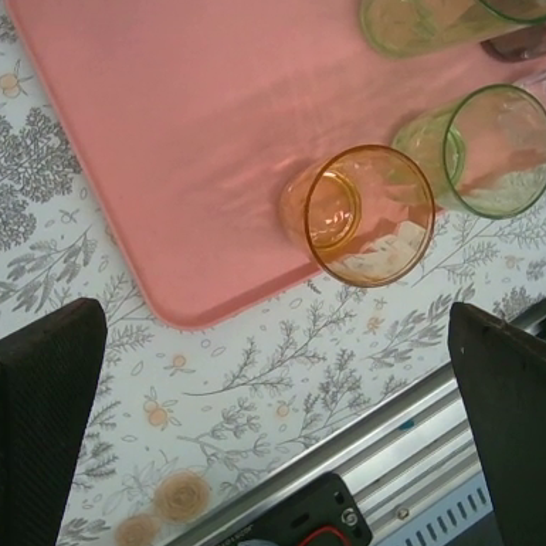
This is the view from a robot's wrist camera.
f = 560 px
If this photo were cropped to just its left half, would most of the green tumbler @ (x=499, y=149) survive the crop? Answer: no
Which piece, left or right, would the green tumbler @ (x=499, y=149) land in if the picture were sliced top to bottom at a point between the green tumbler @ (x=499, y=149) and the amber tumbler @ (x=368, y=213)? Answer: right
